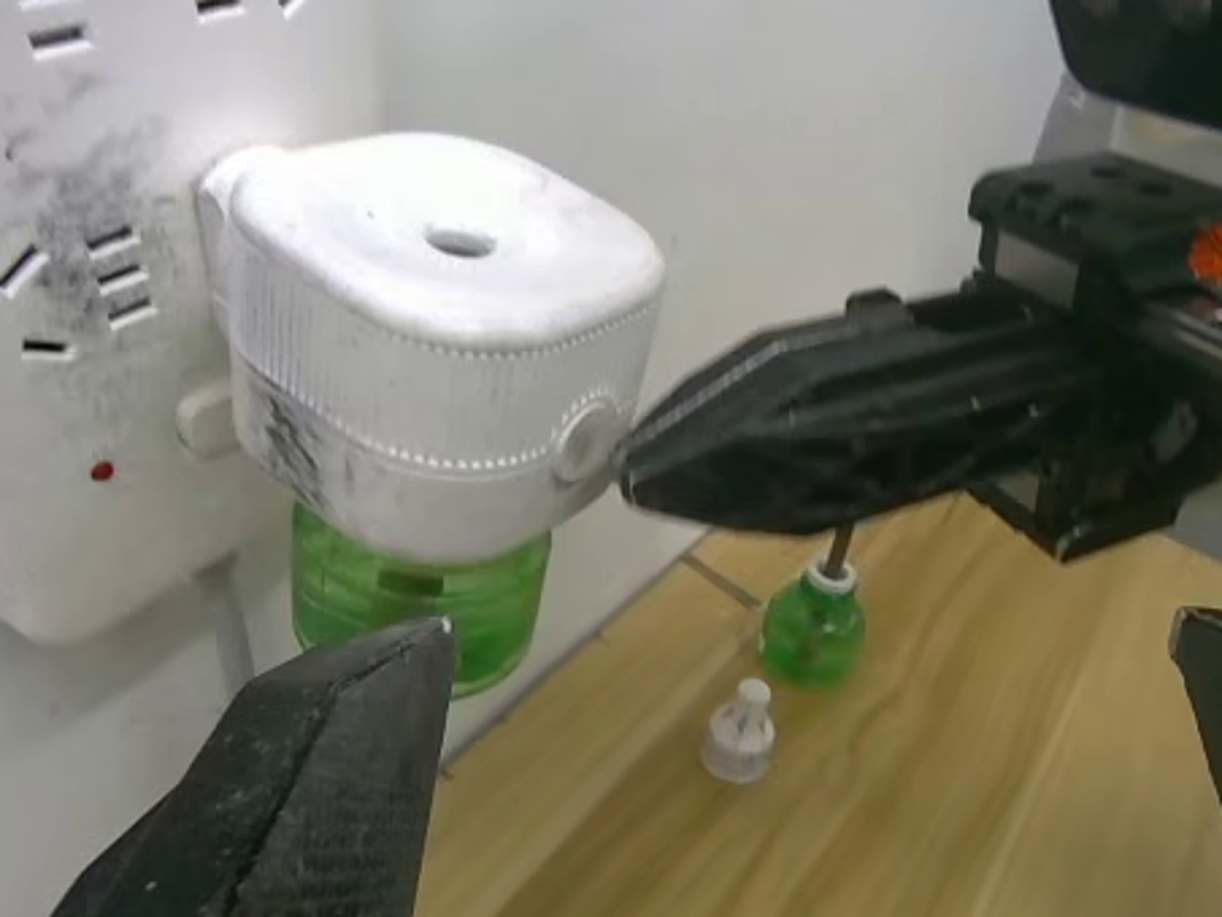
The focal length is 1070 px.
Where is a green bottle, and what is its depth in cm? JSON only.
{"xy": [352, 588], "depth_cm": 16.5}
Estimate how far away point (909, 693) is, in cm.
45.9
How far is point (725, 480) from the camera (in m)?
0.146
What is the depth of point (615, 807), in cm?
38.8
